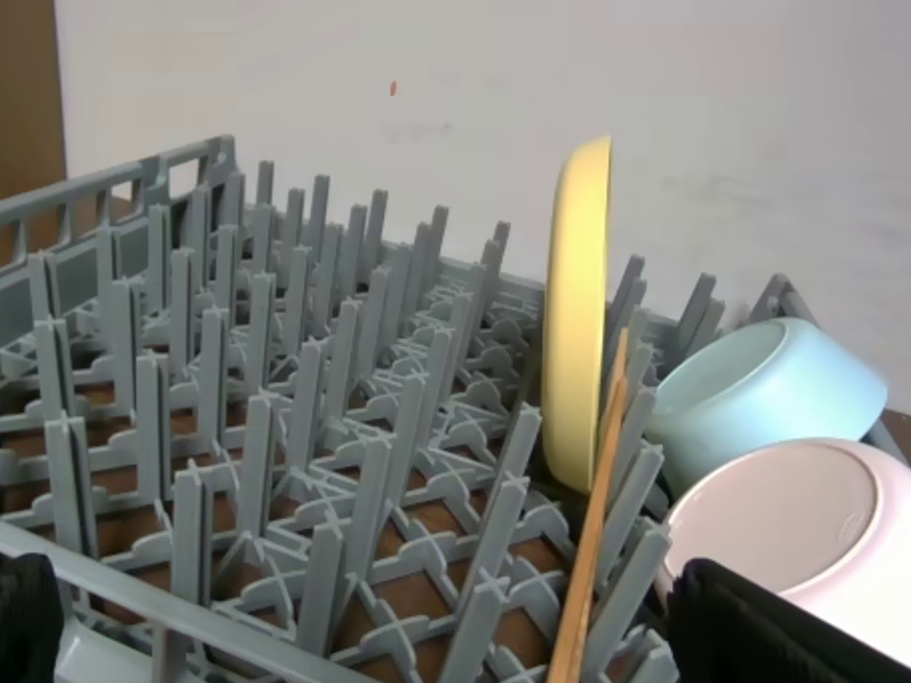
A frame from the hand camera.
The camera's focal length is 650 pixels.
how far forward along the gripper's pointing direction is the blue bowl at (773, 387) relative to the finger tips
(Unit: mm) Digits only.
193
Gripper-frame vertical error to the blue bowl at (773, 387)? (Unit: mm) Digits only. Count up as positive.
-70
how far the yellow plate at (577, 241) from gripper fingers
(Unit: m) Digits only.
0.20
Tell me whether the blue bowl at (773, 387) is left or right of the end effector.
right
